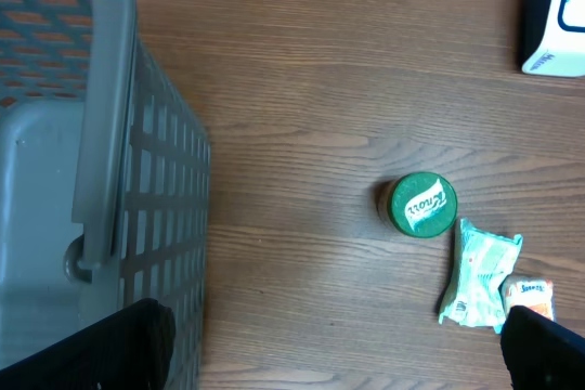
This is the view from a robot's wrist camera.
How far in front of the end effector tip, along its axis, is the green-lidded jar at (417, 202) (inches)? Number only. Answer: 9.0
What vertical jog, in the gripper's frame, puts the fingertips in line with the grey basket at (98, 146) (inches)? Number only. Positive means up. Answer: 1.0
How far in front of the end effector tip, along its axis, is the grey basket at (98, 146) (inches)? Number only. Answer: 2.8
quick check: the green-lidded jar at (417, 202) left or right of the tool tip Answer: right
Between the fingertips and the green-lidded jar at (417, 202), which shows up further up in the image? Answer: the green-lidded jar at (417, 202)
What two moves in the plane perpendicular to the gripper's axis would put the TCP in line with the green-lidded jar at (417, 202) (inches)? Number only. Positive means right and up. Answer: (3.2, -3.2)
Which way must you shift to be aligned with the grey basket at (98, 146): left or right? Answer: left
